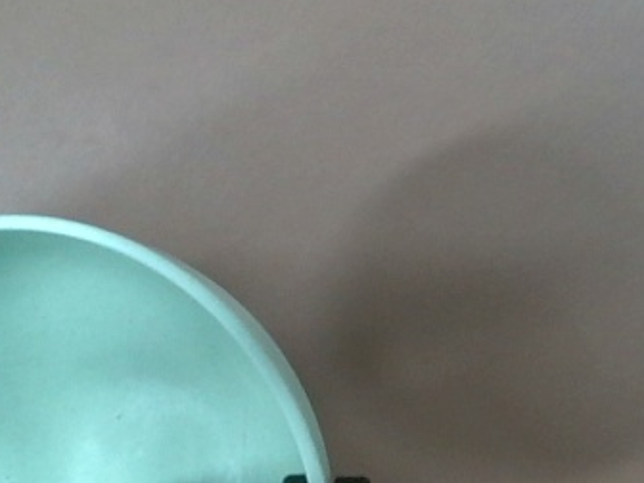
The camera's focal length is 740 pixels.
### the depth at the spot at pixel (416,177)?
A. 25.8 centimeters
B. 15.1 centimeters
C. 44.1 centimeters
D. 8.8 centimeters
A

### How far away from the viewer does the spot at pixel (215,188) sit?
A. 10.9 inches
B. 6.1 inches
A

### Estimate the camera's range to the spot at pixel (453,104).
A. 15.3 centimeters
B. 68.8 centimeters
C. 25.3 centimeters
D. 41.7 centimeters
C

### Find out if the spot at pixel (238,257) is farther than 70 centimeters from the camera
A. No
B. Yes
A

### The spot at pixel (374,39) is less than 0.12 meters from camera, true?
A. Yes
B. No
B

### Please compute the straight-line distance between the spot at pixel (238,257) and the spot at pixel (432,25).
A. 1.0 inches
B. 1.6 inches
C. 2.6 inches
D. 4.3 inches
D

